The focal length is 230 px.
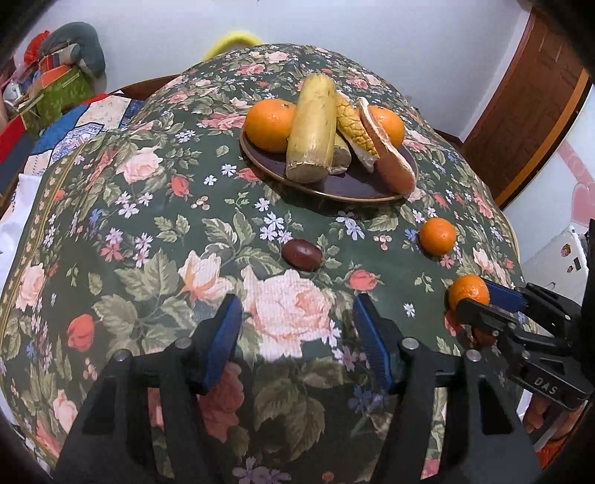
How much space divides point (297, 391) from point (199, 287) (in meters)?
0.080

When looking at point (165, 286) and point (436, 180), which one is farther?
point (436, 180)

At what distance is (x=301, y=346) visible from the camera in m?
0.117

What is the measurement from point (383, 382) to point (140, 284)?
132 mm

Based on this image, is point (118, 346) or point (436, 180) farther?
point (436, 180)

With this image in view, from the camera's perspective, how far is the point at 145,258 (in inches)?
4.76

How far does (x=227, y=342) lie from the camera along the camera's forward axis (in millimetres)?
83

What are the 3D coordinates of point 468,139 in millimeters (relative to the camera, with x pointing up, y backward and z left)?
(980, -1609, -1660)

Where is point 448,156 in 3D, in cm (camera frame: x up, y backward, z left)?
(14.1, -30.7, -25.3)

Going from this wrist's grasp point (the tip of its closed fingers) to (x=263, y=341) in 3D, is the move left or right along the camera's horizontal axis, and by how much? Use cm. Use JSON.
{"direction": "left", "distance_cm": 1.9}

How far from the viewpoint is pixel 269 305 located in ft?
0.425

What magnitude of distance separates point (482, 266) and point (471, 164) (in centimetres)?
216.7

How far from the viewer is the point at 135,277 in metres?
0.110

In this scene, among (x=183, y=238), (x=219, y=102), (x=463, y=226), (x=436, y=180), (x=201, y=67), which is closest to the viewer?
(x=183, y=238)

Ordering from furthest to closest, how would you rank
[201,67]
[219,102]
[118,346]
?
1. [201,67]
2. [219,102]
3. [118,346]

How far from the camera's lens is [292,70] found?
37.0 centimetres

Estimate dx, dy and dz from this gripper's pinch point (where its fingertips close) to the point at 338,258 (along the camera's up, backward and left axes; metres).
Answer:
(0.022, -0.031, -0.029)

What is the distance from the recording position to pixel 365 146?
181mm

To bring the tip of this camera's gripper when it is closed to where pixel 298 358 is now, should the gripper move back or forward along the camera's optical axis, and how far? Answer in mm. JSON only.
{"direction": "back", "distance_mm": 18}

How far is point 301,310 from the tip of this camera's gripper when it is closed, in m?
0.007

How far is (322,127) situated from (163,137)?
0.532 feet

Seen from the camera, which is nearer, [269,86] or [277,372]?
[277,372]

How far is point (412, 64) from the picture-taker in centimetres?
111.7

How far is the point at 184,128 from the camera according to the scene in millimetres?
208

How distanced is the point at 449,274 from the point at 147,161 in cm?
28.6

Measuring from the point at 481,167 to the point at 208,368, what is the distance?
2.329 metres

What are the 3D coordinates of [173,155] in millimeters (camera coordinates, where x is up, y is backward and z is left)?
(77, -176, 114)
